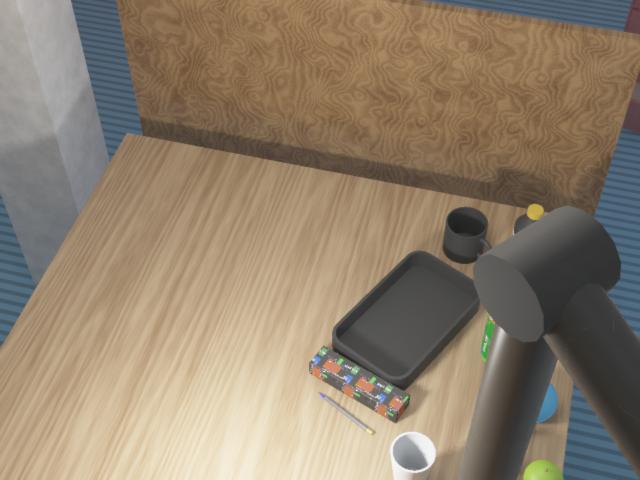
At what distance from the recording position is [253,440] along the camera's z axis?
173.0 centimetres

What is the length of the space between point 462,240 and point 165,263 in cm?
60.9

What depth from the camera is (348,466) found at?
1695 millimetres

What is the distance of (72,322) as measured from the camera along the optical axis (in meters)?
1.90

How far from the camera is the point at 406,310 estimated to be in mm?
1912

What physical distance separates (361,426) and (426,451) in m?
0.15

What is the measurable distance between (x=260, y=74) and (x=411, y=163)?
397 mm

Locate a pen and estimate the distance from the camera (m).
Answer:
(347, 414), 1.755 m

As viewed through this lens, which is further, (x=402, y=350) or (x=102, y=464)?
(x=402, y=350)

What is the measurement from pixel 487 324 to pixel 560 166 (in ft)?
1.66

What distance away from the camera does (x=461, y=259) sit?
1.98 metres

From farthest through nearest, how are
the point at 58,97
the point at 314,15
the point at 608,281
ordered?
the point at 58,97, the point at 314,15, the point at 608,281

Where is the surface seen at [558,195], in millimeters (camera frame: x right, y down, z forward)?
(533, -99, 2161)

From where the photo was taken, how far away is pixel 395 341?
1.86 meters

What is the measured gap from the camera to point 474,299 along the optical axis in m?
1.93

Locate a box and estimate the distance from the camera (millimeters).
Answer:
(359, 384), 1762 millimeters

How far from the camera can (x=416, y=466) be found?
1682 millimetres

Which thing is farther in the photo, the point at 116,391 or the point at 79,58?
the point at 79,58

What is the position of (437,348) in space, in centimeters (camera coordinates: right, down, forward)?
(22.1, 20.4, 182.0)
